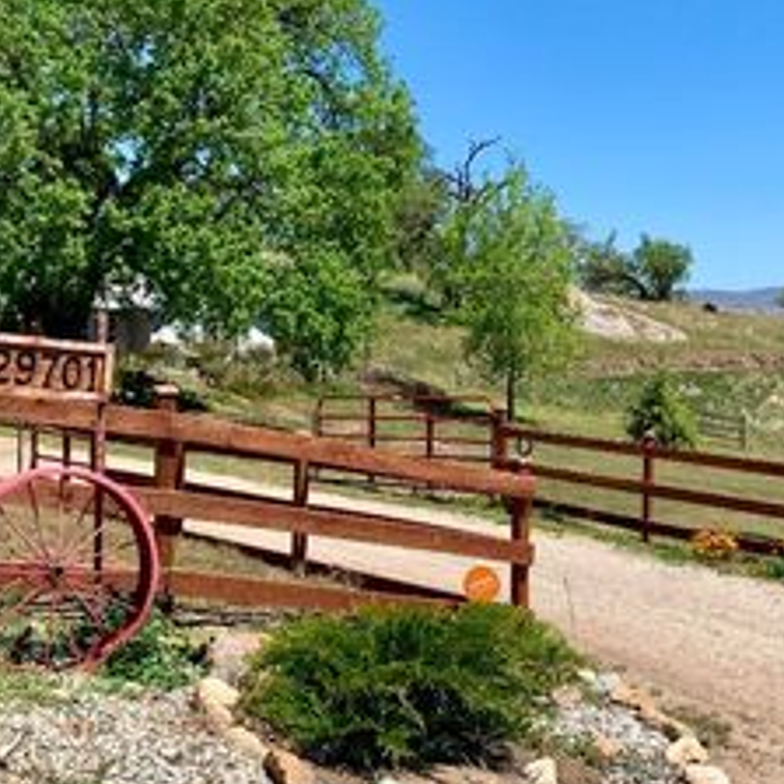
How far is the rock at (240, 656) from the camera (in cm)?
748.0
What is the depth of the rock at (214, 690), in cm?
646.9
